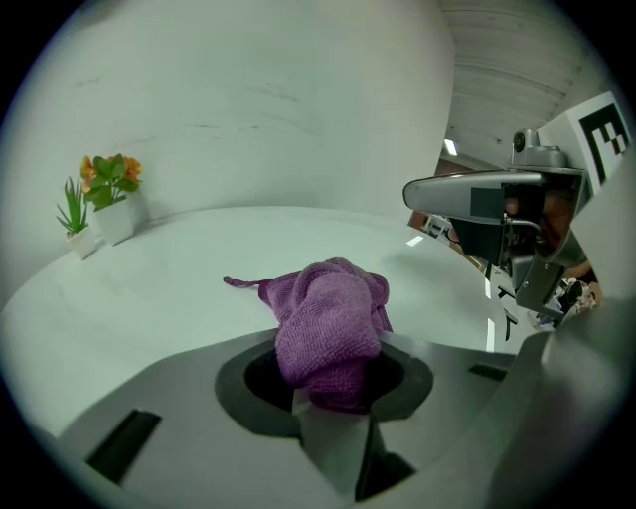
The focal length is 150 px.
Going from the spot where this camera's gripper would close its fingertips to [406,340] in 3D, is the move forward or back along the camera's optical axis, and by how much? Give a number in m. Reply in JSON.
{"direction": "back", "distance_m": 0.035}

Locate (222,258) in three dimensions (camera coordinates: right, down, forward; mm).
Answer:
(-127, 5, 171)

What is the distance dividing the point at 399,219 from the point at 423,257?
91.0 cm

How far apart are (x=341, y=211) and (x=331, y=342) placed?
0.390 m

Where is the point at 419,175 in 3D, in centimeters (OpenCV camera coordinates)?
(73.7, -60.2, 94.0)

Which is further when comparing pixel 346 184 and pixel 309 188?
pixel 346 184

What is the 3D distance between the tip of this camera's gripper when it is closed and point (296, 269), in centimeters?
8.8

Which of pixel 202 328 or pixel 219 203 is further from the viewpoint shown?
pixel 219 203

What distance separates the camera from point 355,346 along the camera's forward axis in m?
0.063

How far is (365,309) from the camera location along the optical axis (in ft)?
0.268

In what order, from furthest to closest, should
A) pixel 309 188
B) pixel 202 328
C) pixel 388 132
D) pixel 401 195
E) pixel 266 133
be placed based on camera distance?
pixel 401 195 → pixel 388 132 → pixel 309 188 → pixel 266 133 → pixel 202 328

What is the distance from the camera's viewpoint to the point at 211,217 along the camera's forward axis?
257mm

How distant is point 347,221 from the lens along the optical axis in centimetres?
35.3

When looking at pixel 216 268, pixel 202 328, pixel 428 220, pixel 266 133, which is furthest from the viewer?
pixel 428 220

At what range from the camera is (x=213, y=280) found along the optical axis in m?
0.140

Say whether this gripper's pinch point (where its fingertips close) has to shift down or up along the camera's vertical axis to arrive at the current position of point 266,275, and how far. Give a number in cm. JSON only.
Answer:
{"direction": "up", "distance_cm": 3.0}

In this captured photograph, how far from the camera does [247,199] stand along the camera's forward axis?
33.9 cm

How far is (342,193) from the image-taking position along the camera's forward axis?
0.541 m

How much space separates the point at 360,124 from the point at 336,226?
1.384 feet

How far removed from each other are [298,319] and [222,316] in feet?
0.282

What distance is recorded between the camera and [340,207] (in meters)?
0.571

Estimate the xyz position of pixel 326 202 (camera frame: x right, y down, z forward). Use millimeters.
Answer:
(16, -187, 514)

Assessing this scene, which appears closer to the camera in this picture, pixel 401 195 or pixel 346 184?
pixel 346 184

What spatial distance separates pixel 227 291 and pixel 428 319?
0.721ft

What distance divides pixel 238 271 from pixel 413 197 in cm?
19.2

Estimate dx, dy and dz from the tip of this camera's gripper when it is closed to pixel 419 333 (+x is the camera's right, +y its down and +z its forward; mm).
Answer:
(92, 26, 17)

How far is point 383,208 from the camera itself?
2.608ft
